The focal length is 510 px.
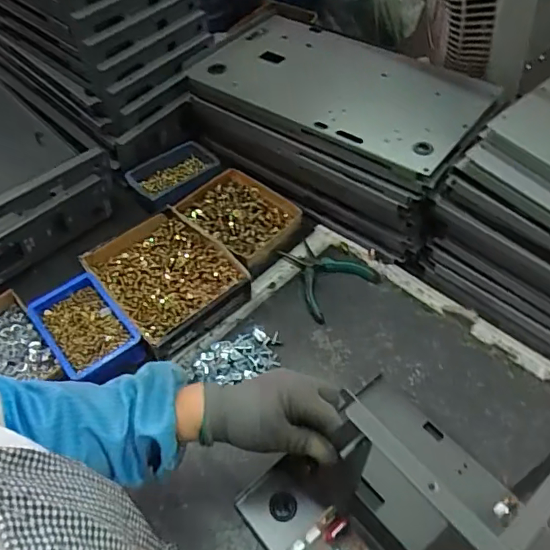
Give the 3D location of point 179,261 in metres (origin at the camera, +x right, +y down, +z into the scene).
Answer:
(-0.147, -0.020, 0.777)

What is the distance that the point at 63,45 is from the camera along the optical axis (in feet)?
2.756

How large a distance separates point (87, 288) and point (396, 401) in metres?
0.454

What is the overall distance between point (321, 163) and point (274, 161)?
0.109 meters

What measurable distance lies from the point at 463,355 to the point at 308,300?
22.3 cm

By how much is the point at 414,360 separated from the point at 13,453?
20.20 inches

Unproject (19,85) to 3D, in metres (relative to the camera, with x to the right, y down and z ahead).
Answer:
(-0.515, -0.382, 1.019)

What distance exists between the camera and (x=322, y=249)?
2.710ft

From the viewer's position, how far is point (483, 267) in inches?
27.00

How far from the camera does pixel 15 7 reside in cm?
86.7

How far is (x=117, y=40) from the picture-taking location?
0.803 m

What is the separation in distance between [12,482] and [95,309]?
18.42 inches

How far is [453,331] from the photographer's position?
70.0 cm

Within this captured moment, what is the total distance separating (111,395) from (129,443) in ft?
0.168

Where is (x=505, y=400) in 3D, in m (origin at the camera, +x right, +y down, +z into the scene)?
(0.290, 0.158, 0.637)

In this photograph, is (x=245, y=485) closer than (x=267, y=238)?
Yes

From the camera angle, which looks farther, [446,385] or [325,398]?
[446,385]

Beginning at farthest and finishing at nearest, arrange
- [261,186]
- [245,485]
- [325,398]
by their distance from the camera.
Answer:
[261,186], [245,485], [325,398]

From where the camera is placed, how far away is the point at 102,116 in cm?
87.0

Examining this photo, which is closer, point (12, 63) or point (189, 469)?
point (189, 469)

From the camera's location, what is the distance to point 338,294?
2.497 ft

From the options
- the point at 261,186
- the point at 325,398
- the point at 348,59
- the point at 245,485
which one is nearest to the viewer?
the point at 325,398

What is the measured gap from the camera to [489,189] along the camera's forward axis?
59.2 centimetres
